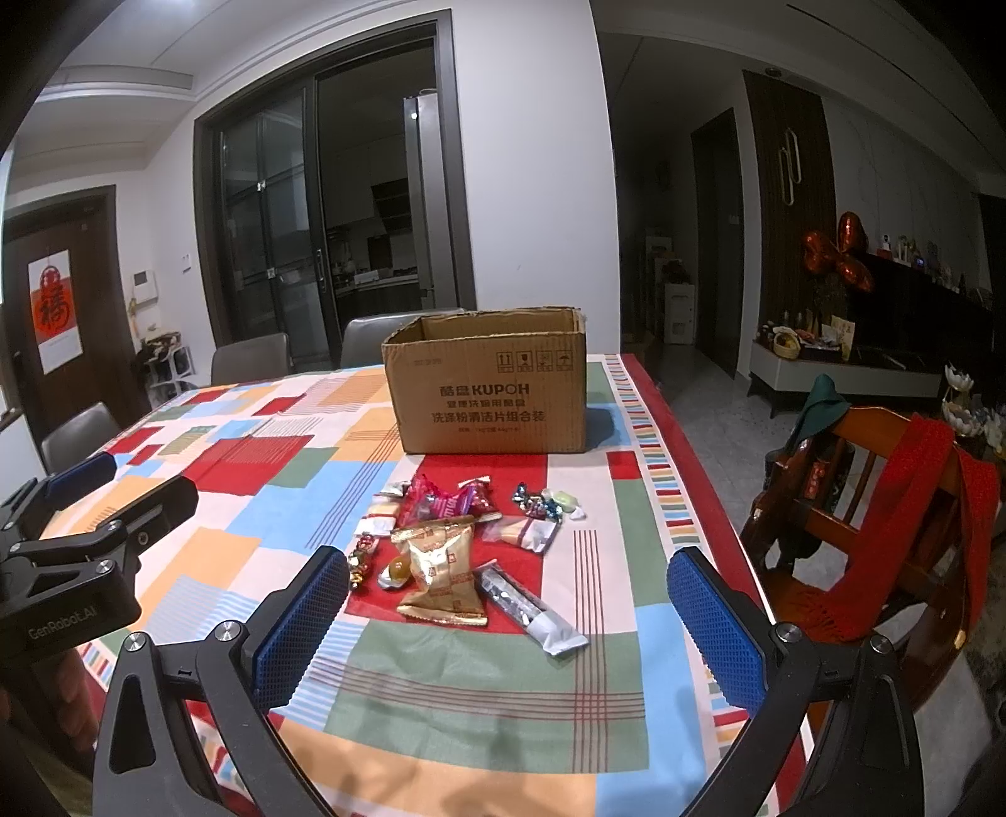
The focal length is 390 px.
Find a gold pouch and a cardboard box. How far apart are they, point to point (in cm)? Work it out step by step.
Gold pouch: pixel (445, 594), depth ~ 25.8 cm
Cardboard box: pixel (473, 381), depth ~ 43.3 cm
Difference in the image plane ~ 17.3 cm
Depth difference = 43.3 - 25.8 = 17.5 cm
Total distance = sqrt(difference in the image plane**2 + depth difference**2) = sqrt(17.3**2 + 17.5**2) = 24.6 cm
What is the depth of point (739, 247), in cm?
223.8
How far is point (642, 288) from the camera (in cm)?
356.4
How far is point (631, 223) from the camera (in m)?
3.380
